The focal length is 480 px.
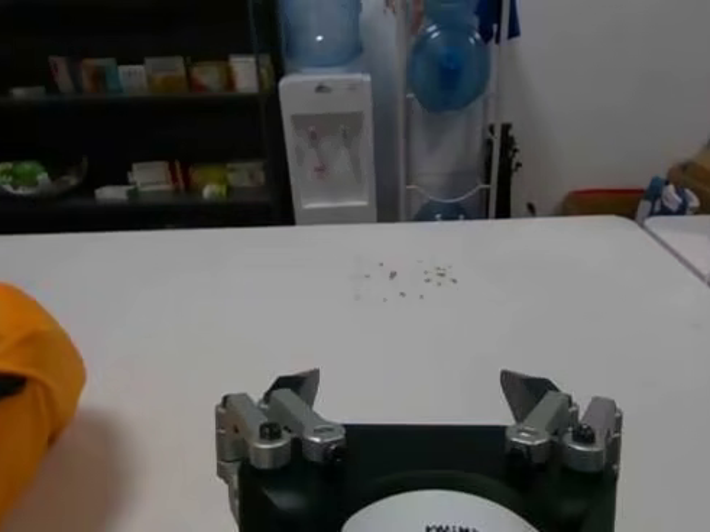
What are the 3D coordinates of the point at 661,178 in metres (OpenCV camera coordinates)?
(1.176, -0.336, 1.752)

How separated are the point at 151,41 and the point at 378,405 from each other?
190.7 cm

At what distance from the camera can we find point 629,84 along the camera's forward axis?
1766 mm

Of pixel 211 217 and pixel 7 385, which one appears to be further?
pixel 211 217

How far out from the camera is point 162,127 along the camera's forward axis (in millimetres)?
1946

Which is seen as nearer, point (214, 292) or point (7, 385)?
point (7, 385)

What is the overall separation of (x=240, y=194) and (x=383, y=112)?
63.3 cm

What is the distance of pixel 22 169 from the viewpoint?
5.962ft

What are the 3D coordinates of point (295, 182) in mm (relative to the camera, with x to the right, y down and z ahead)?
(-198, -282, 1651)

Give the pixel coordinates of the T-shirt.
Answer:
[48,370]

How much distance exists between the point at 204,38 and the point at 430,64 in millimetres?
920

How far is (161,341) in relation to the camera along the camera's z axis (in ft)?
1.517

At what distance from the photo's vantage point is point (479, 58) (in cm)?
140.5

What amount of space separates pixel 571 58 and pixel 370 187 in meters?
0.916

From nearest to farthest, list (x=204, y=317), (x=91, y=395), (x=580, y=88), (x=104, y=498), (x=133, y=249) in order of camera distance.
1. (x=104, y=498)
2. (x=91, y=395)
3. (x=204, y=317)
4. (x=133, y=249)
5. (x=580, y=88)

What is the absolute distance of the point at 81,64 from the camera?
1821 mm

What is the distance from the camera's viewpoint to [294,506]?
0.135 m

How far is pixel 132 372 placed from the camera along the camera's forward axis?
426mm
